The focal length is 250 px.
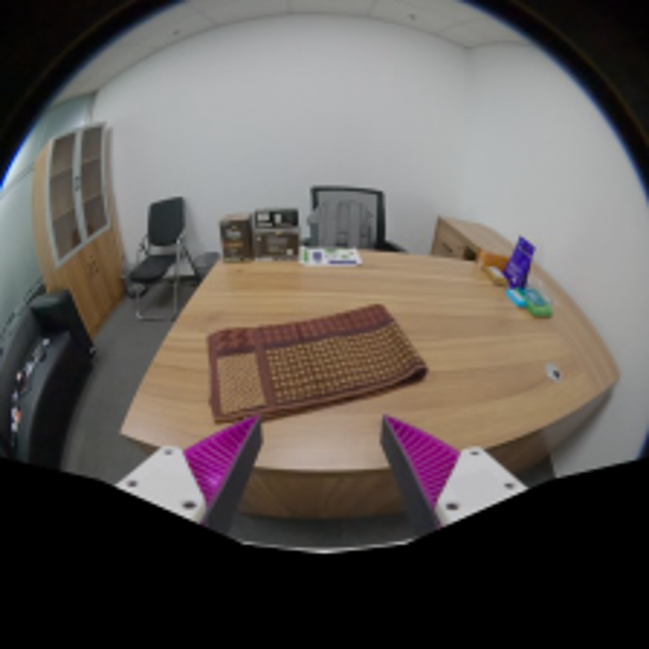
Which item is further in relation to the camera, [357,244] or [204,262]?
[204,262]

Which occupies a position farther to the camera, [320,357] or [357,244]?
[357,244]

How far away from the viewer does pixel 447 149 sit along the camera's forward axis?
145.6 cm

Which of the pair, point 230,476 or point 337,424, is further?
point 337,424

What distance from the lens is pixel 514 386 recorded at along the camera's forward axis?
40.9 centimetres

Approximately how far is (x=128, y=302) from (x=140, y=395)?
6.923 ft

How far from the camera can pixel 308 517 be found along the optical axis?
70.9 centimetres

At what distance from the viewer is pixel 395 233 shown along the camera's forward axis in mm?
1916

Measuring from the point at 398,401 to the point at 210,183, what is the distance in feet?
6.41

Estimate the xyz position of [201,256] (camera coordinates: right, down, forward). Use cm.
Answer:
(-104.8, -57.0, 191.9)

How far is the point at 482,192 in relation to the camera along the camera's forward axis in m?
1.56

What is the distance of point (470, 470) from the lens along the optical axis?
7.5 cm

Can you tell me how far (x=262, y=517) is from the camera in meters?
0.74

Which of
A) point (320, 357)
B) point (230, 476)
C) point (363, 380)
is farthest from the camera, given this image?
point (320, 357)

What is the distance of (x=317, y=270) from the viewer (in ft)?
2.40

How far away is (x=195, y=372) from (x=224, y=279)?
1.137ft

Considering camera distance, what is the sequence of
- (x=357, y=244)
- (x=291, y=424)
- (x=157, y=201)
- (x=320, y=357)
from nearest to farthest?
(x=291, y=424)
(x=320, y=357)
(x=357, y=244)
(x=157, y=201)

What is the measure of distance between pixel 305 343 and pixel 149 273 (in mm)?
1625

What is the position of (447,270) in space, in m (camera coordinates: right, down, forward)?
(0.428, -0.184, 0.799)

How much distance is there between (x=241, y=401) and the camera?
0.37 m

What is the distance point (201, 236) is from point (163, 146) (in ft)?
2.99

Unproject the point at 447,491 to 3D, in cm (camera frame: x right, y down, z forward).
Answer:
(4.4, 5.9, 6.7)

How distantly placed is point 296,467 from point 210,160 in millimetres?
2004
